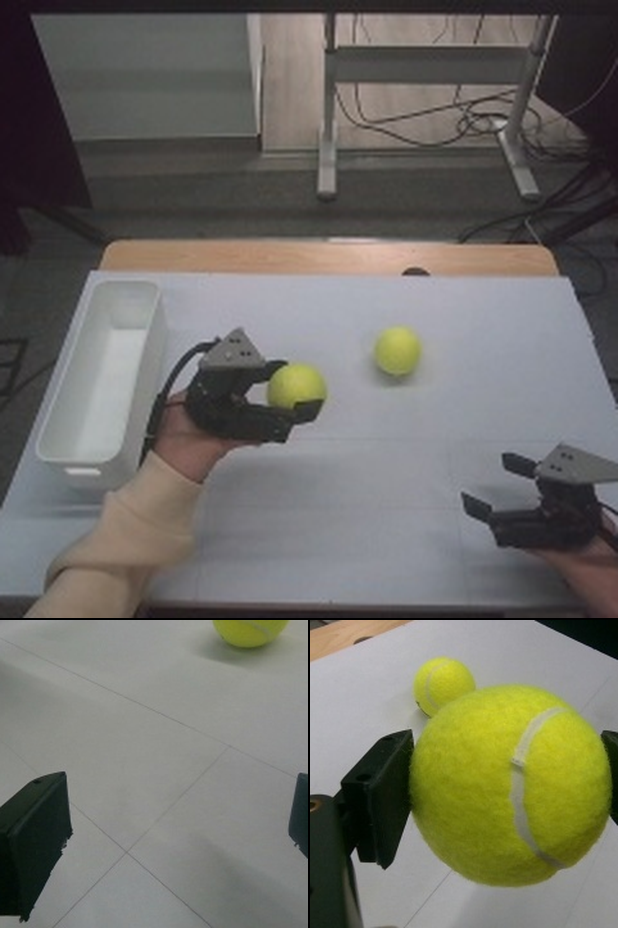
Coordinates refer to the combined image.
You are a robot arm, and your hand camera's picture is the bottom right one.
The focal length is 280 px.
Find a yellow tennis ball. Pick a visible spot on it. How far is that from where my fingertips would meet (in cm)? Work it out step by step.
Where the fingertips would meet: pixel (500, 762), depth ≈ 10.8 cm
Yellow tennis ball: pixel (510, 784), depth ≈ 7.7 cm
Ahead = object depth - fingertip depth = 7.7 - 10.8 = -3.1 cm
Right of the fingertips ≈ 0.2 cm
Down from the fingertips ≈ 0.8 cm
Total distance = sqrt(ahead^2 + right^2 + down^2) = sqrt((-3.1)^2 + 0.2^2 + 0.8^2) = 3.2 cm
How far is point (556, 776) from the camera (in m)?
0.078
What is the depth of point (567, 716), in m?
0.085
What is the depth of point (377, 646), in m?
0.388
